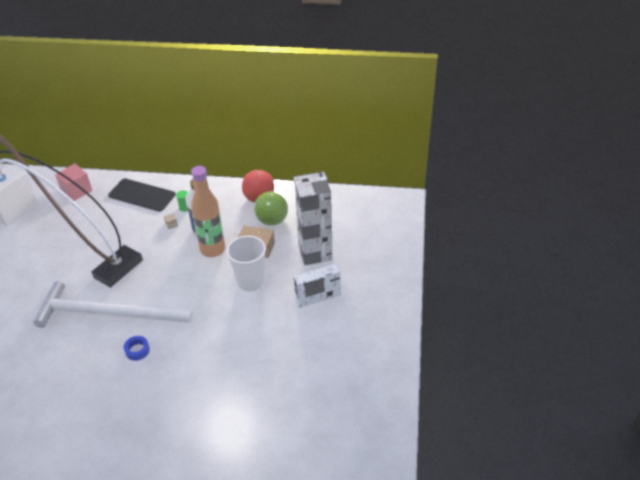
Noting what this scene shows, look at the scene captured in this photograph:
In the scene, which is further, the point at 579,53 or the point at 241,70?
the point at 579,53

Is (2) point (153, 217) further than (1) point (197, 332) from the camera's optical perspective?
Yes

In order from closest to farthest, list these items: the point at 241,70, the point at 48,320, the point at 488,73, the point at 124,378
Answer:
1. the point at 124,378
2. the point at 48,320
3. the point at 241,70
4. the point at 488,73

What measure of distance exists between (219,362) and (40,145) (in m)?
1.204

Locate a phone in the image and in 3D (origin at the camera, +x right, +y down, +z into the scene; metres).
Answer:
(142, 194), at (-0.444, -0.114, 1.824)

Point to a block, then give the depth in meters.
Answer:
[76,177], 1.800 meters

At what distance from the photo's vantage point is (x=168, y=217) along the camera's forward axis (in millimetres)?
1736

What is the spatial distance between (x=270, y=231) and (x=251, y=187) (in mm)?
145

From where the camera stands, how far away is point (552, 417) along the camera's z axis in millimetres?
2155

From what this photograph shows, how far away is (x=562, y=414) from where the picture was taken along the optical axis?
216.1cm

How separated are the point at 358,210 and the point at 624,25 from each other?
2.713m

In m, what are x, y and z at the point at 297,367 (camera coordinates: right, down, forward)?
(-0.045, 0.253, 1.448)

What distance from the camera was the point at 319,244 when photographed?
160.9 cm

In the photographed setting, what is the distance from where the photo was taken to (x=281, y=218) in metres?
1.708

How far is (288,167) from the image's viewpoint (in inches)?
87.94

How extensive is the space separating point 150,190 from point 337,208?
0.474 m

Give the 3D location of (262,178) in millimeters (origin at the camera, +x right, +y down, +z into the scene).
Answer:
(-138, -148, 1755)

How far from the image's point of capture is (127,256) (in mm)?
1644

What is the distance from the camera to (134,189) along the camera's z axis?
6.031 feet
